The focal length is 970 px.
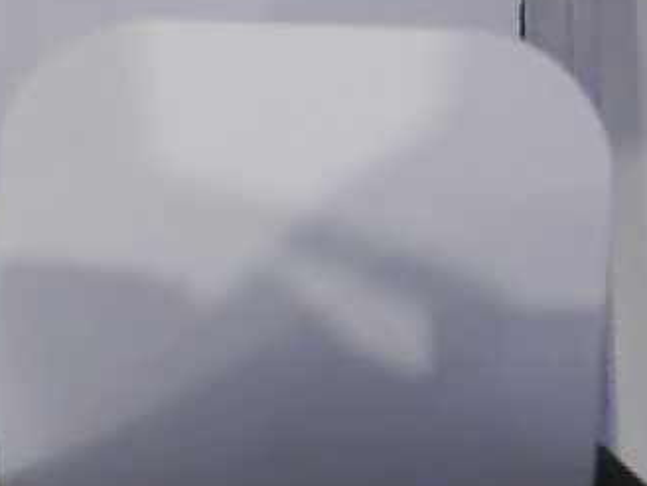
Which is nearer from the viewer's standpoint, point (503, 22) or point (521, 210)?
point (521, 210)

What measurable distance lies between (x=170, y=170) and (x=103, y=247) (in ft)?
0.033

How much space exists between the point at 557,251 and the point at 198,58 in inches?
1.58

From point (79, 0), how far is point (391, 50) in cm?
19.7

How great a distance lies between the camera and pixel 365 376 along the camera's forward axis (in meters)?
0.096

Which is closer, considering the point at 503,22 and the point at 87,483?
the point at 87,483

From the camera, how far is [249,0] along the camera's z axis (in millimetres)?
267

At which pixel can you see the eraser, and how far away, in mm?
[300, 301], 96 mm

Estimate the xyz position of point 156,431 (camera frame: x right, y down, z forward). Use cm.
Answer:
(-1.7, 1.9, 9.6)

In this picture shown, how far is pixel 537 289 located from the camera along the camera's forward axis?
3.80 inches

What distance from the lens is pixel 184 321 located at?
0.314ft

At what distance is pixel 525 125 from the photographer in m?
0.096

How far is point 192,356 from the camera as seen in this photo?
0.096 meters

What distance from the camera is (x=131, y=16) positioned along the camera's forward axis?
0.270 m

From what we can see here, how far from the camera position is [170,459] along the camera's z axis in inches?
3.78

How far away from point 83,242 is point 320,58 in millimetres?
30

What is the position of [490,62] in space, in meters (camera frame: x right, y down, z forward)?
(0.016, -0.018, 0.096)
